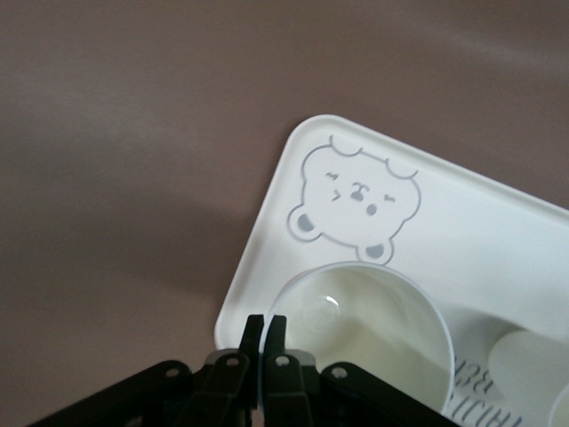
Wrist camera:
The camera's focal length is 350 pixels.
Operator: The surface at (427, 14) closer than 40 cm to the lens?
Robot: yes
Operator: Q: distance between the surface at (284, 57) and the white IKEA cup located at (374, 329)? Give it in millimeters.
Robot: 219 mm
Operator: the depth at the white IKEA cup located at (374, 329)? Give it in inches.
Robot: 7.4 in
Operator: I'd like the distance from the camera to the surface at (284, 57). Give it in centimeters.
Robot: 28.1 cm
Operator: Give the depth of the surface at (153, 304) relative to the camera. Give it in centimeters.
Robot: 29.5 cm
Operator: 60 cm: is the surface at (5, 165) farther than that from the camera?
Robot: no
